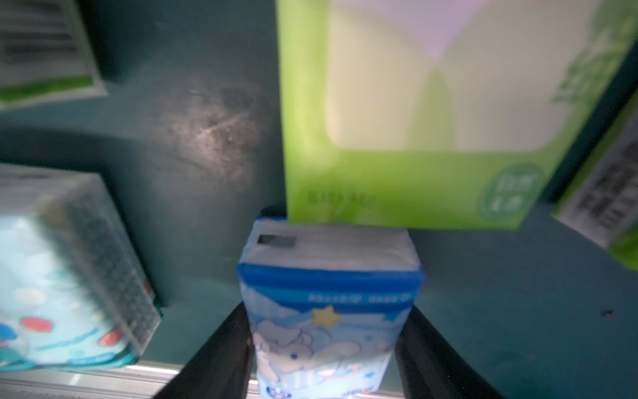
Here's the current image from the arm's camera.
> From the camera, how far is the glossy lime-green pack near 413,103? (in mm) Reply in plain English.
The glossy lime-green pack near 413,103 has a depth from the camera of 41 millimeters.
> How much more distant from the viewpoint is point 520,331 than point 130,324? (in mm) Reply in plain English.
From the viewpoint, point 520,331 is farther than point 130,324 by approximately 35 millimeters.
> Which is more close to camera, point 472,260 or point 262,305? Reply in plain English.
From the camera's viewpoint, the closer of point 472,260 and point 262,305 is point 262,305.
